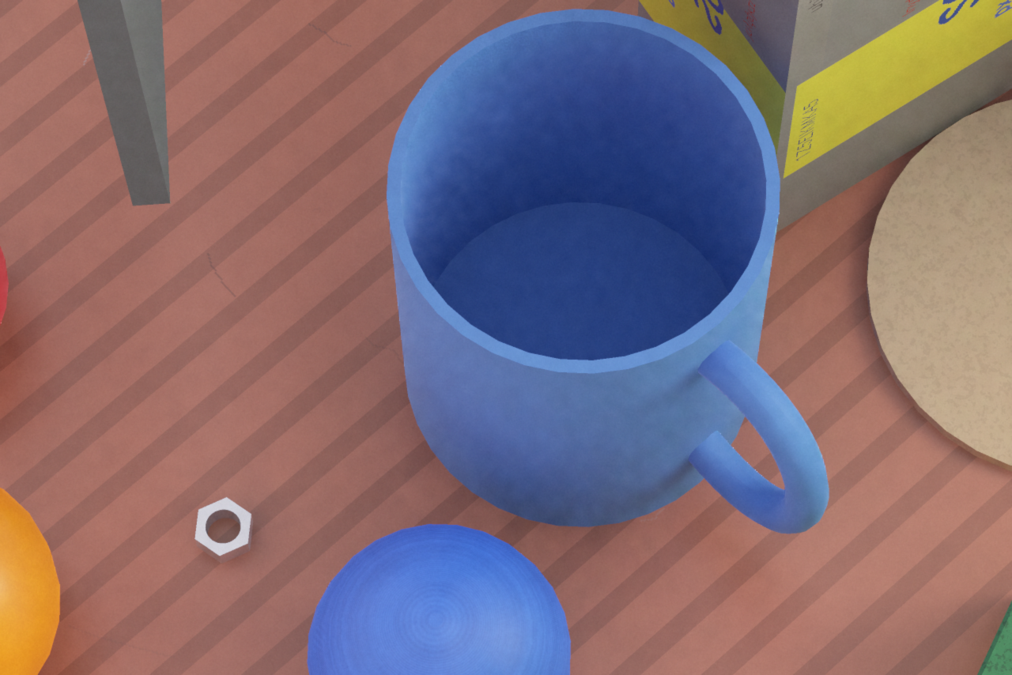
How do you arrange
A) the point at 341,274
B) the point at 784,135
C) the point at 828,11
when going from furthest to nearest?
the point at 341,274
the point at 784,135
the point at 828,11

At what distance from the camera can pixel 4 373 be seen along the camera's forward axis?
37.62 inches

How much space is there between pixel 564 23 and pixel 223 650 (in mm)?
179

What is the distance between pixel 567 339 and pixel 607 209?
0.117 feet

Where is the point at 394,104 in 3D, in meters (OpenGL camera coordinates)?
(-0.028, 0.059, -0.979)

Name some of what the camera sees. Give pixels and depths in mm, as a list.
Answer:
- nut (215, 514): 938 mm

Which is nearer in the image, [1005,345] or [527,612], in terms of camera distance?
[527,612]

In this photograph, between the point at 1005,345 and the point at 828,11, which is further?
the point at 1005,345

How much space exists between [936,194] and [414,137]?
16.4cm

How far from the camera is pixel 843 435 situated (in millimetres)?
948

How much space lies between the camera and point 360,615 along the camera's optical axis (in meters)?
0.875

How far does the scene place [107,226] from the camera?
969 millimetres

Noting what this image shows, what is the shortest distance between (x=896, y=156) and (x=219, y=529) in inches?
7.59

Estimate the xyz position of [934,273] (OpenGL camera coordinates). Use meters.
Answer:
(0.106, 0.016, -0.958)

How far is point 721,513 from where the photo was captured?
37.05 inches

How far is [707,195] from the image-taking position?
924 millimetres

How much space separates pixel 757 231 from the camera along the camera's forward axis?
884 millimetres

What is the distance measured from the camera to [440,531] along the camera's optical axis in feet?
2.918
